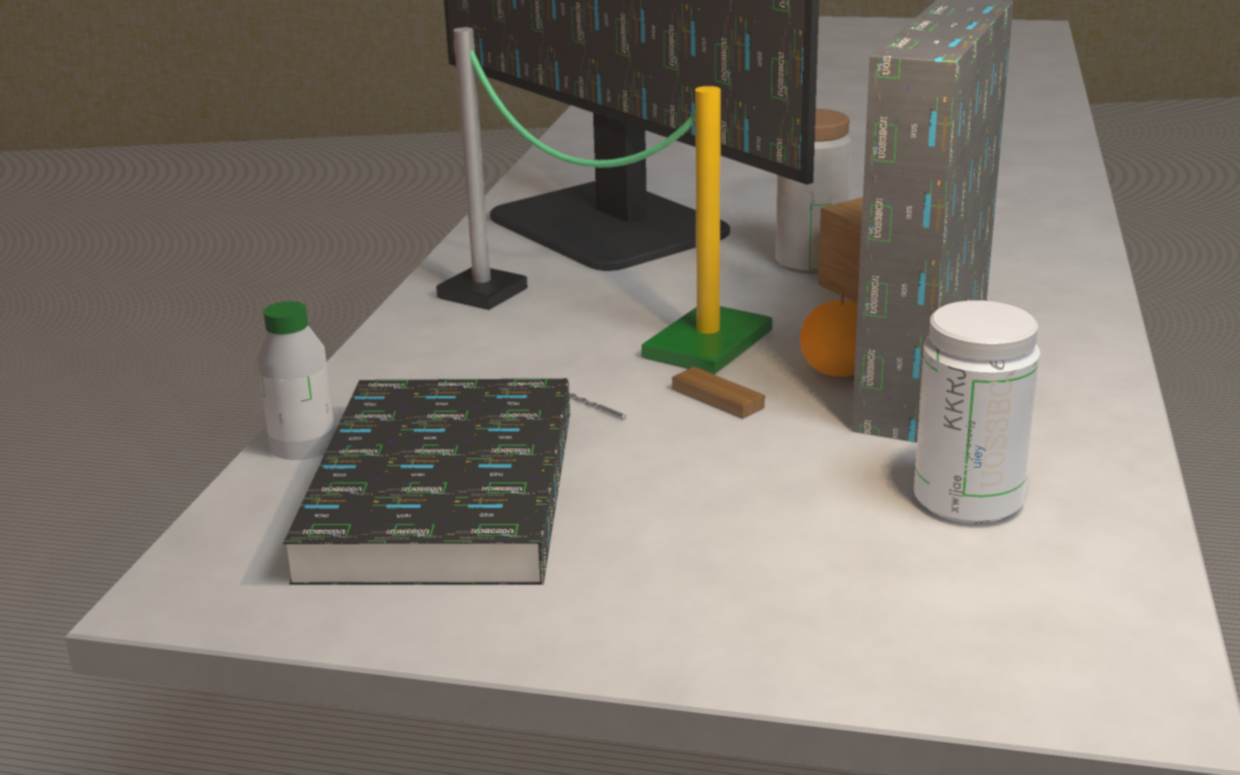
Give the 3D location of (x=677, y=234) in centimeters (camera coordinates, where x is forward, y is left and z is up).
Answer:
(143.6, -5.7, 15.1)

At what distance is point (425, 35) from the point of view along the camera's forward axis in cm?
393.9

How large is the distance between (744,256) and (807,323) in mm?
275

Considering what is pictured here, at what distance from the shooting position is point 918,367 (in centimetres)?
102.8

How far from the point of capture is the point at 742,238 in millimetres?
1450

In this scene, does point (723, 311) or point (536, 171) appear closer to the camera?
point (723, 311)

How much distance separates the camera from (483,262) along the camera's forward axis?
1314mm

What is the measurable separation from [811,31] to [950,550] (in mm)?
465

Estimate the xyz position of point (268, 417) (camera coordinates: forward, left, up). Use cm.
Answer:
(104.9, 25.3, -2.1)

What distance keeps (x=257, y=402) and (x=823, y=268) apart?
1472mm

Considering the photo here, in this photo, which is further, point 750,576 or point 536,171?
point 536,171

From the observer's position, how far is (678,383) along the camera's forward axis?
1133 millimetres

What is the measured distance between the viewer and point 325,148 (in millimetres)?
3942

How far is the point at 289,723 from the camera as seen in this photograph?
174.2 centimetres

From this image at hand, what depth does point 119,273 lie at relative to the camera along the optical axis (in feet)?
10.253

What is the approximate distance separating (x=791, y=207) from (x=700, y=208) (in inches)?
7.82

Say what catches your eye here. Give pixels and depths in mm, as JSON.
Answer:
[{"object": "bottle", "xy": [294, 384], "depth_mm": 1030}, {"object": "box", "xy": [925, 196], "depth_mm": 974}]
